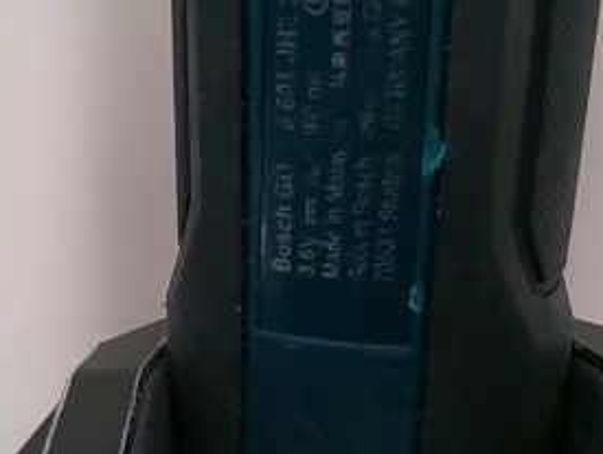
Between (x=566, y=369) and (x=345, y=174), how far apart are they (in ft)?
0.098

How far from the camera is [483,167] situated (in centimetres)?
6.6

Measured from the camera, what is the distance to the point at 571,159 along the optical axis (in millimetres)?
72

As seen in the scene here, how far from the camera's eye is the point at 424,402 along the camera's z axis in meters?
0.071

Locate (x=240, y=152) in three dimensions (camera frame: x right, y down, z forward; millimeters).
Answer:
(-5, -6, 68)

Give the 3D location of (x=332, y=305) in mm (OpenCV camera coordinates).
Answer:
(2, 6, 69)

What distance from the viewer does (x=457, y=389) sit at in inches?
2.80

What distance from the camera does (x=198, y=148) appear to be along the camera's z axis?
0.071 meters

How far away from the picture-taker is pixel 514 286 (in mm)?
70

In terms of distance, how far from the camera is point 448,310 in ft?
0.226

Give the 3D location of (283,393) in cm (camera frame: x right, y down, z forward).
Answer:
(-0.2, 1.4, 7.2)

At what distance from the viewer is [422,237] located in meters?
0.067

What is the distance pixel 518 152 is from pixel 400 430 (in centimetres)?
2.5

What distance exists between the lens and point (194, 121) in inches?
2.81
